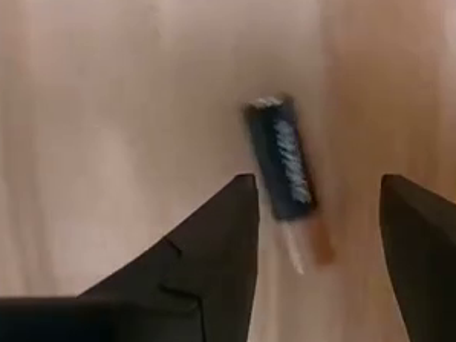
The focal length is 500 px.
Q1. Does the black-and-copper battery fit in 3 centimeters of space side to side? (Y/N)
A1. Y.

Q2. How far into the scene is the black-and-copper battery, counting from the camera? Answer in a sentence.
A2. From the lens, the black-and-copper battery is about 13.5 centimeters away.

